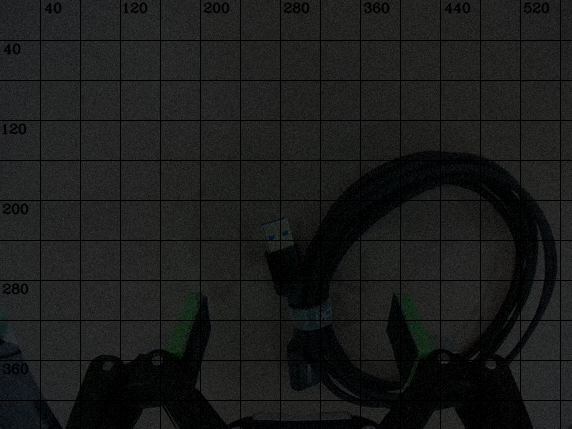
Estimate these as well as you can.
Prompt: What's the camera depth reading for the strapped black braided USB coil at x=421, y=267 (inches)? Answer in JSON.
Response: {"answer_in": 6.2}

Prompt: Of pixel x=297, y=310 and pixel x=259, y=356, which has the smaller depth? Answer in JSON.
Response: {"answer": "pixel x=297, y=310"}

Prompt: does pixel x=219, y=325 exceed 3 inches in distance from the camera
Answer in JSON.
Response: {"answer": true}

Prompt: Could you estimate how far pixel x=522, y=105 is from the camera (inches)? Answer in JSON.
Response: {"answer_in": 5.3}

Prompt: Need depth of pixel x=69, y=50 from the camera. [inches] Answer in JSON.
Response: {"answer_in": 4.8}

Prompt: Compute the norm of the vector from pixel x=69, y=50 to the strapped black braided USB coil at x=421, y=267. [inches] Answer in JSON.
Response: {"answer_in": 8.6}

